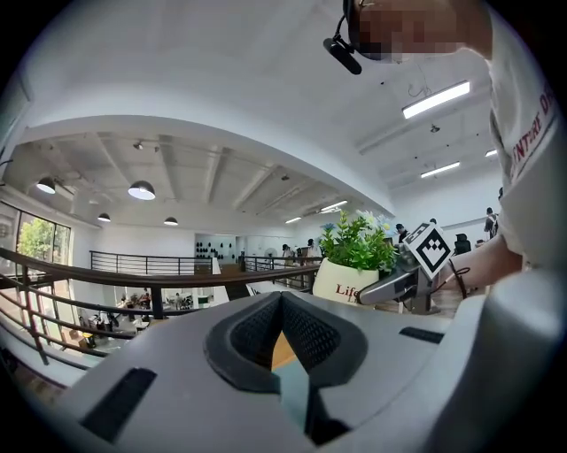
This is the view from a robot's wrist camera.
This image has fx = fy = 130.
Is pixel (183, 298) more remote from the camera than pixel (397, 195)?

yes

Give me the depth of pixel (253, 169). Give it in feet.

approximately 12.6 ft

what is distance of pixel (190, 188) to the camera
Give it in feet.

approximately 14.3 ft

what depth is pixel (276, 275) at
Give it in feet.

approximately 3.3 ft

What is the distance between pixel (397, 195) and pixel (276, 275), measured point to point in feet?

approximately 17.7 ft

